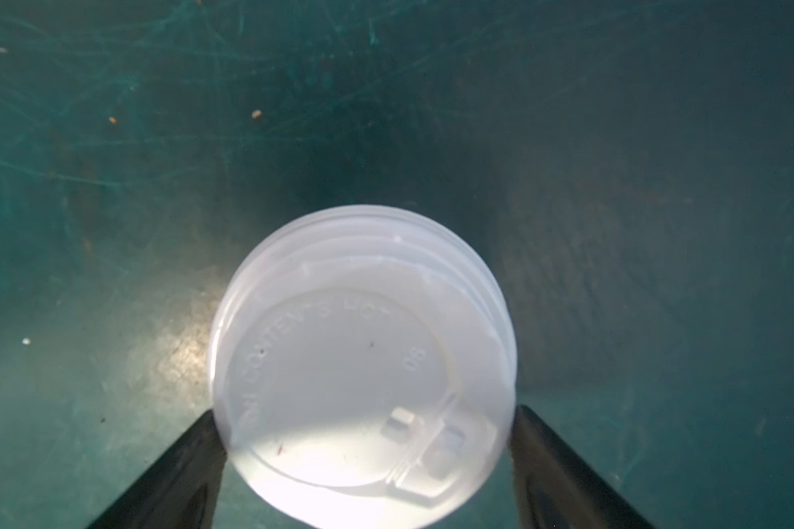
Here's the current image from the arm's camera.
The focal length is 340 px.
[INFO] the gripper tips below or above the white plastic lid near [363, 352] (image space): below
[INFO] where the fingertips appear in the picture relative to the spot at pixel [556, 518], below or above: above
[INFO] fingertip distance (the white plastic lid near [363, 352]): 2.9cm
